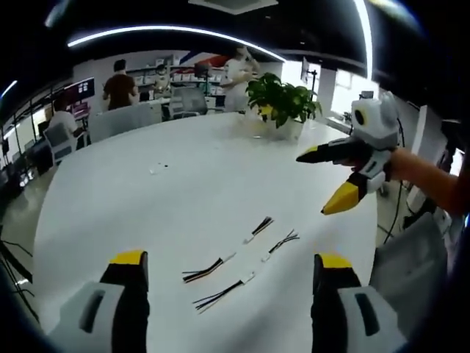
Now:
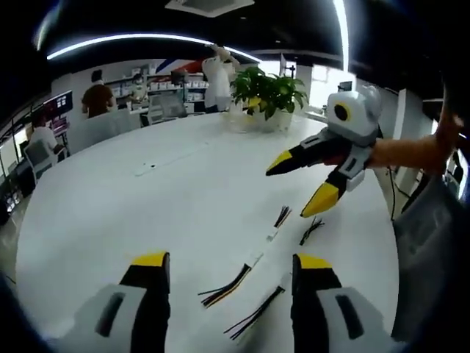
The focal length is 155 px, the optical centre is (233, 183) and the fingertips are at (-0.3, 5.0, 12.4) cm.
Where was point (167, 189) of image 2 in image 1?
[177, 189]
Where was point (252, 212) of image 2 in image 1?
[245, 218]
